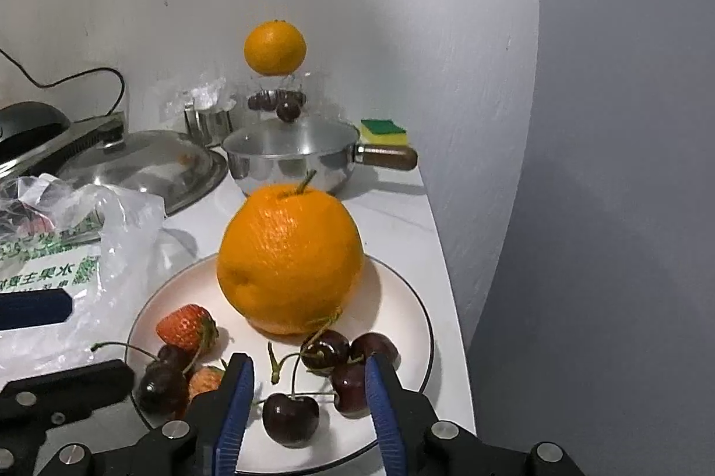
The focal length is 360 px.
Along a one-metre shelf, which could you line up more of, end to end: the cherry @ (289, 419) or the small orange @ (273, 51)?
The cherry.
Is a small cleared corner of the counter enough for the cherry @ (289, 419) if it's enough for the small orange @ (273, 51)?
Yes.
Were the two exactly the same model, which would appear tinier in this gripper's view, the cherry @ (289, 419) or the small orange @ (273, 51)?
The small orange.
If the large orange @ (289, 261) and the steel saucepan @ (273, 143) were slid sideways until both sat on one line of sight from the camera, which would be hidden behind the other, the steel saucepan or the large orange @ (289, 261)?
The steel saucepan.
